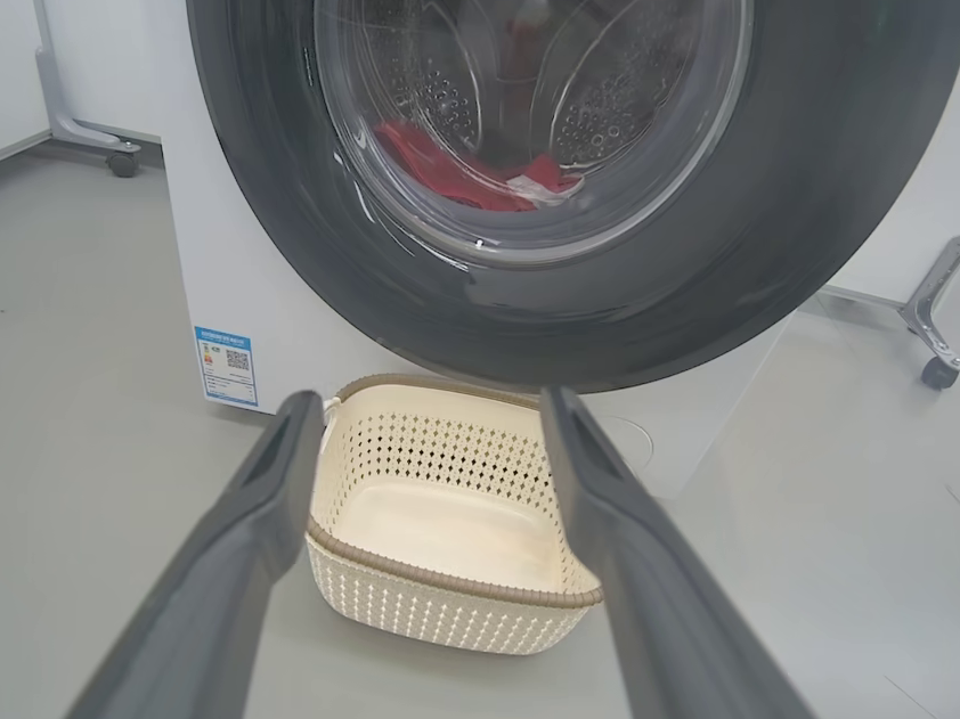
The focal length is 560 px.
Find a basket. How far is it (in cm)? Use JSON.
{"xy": [464, 458], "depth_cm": 61.4}
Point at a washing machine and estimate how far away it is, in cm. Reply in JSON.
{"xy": [545, 133], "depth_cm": 49.4}
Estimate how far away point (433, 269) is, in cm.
48.0
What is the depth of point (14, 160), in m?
1.146
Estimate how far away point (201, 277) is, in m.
0.560
